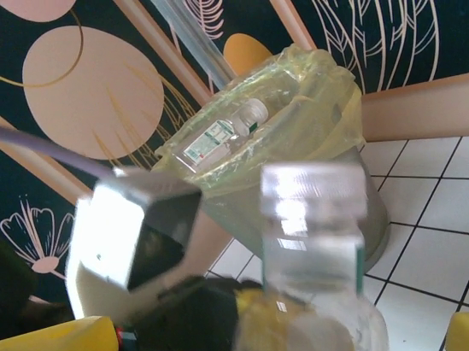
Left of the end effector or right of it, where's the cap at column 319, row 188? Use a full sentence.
Relative to the end effector, the cap at column 319, row 188 falls on the right.
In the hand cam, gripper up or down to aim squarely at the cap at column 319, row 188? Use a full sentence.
For the fingers to point right at the cap at column 319, row 188, the wrist-cam view says move up.
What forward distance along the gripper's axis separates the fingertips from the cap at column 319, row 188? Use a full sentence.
The remaining forward travel before the fingers are even with the cap at column 319, row 188 is 4.0 cm.
